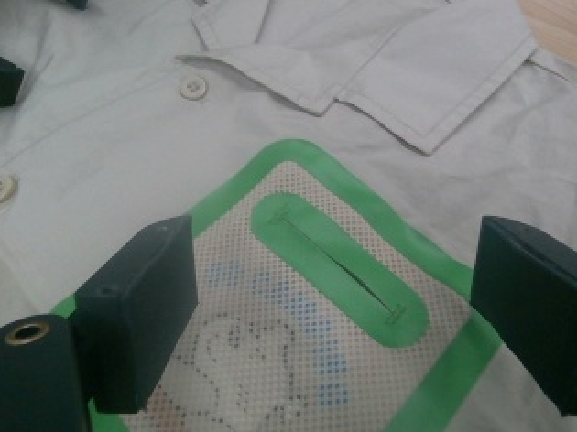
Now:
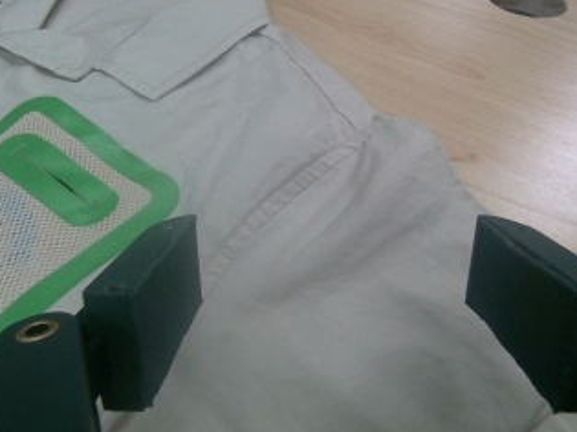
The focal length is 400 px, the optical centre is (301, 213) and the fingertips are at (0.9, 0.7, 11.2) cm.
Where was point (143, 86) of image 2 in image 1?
[409, 132]
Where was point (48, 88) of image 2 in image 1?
[291, 125]
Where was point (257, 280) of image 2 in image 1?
out of view
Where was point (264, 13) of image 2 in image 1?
[529, 33]
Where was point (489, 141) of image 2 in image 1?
out of view
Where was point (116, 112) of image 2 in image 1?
[385, 168]
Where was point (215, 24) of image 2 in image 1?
[478, 47]
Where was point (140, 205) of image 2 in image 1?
[458, 320]
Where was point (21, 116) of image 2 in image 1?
[273, 166]
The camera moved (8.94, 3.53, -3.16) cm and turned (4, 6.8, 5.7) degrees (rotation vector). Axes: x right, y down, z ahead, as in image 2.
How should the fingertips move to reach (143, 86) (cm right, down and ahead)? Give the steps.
In image 1: (409, 132)
Lens distortion: small
Without the rotation = (409, 132) rotated by (-4, -6.8, -5.7) degrees = (352, 155)
Shift in x = 352 − 143 = 209 px
Pixels from centre = 352 − 301 = 51 px
Depth = (focal length × move right − pixels from centre × move ahead) ÷ shift = (400 × 8.94 − 51 × (-3.16)) ÷ 209 = (3576 − (-161.16)) ÷ 209 = 3737.16 ÷ 209 = 17.9 cm
Right of the camera = (x − centre x) × depth ÷ focal length = (143 − 301) × 17.9 ÷ 400 = -7.1 cm
Down from the camera = (y − centre y) × depth ÷ focal length = (86 − 213) × 17.9 ÷ 400 = -5.7 cm
From the fingertips = (right, down, depth) − fingertips = (-7.1, -5.7, 17.9) − (0.9, 0.7, 11.2) = (-8.0, -6.4, 6.7) cm
Between the fingers? no
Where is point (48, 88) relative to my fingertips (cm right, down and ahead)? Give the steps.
In image 1: (291, 125)
Lens distortion: small
Without the rotation = (291, 125) rotated by (-4, -6.8, -5.7) degrees = (236, 157)
Shift in x = 236 − 48 = 188 px
Pixels from centre = 236 − 301 = -65 px
Depth = (focal length × move right − pixels from centre × move ahead) ÷ shift = (400 × 8.94 − (-65) × (-3.16)) ÷ 188 = (3576 − 205.4) ÷ 188 = 3370.6 ÷ 188 = 17.9 cm
Right of the camera = (x − centre x) × depth ÷ focal length = (48 − 301) × 17.9 ÷ 400 = -11.3 cm
Down from the camera = (y − centre y) × depth ÷ focal length = (88 − 213) × 17.9 ÷ 400 = -5.6 cm
From the fingertips = (right, down, depth) − fingertips = (-11.3, -5.6, 17.9) − (0.9, 0.7, 11.2) = (-12.2, -6.3, 6.7) cm
Between the fingers? no
